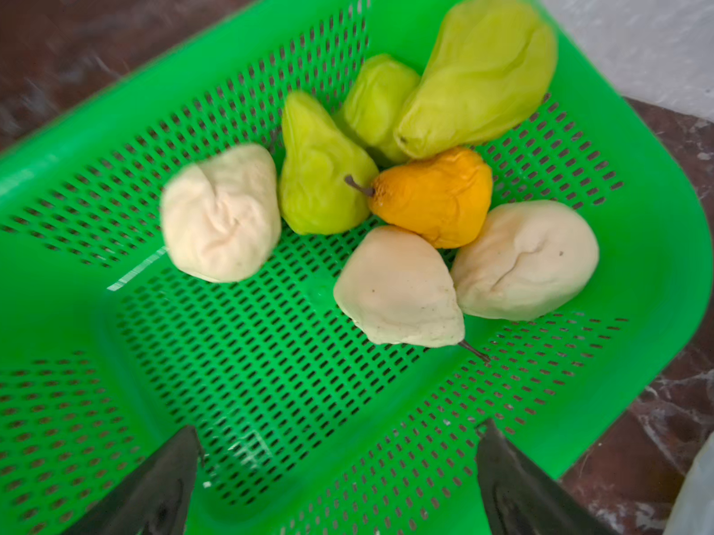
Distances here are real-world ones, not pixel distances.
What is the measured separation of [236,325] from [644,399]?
33.0 centimetres

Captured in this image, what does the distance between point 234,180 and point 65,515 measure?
18.1 cm

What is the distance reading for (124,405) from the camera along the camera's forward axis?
19.4 centimetres

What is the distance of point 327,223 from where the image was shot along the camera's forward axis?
0.621ft

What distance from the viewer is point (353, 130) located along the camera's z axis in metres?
0.211

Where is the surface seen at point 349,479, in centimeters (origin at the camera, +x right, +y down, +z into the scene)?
(-0.6, 12.7, 19.3)

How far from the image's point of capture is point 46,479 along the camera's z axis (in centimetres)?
13.7

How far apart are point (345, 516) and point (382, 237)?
0.154 meters

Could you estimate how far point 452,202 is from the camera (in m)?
0.185

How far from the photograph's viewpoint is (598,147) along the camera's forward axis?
19.0 centimetres

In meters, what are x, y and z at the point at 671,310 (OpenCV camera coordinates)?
(0.161, 0.021, 0.167)

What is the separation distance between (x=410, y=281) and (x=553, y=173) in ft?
0.428

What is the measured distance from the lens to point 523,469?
0.254 feet

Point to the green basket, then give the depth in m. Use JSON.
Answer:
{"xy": [55, 301], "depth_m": 0.180}

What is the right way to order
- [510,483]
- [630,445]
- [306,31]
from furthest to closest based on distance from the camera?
1. [630,445]
2. [306,31]
3. [510,483]

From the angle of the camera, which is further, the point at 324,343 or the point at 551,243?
the point at 324,343

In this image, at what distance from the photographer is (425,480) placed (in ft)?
0.533

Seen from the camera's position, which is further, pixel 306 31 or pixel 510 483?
pixel 306 31
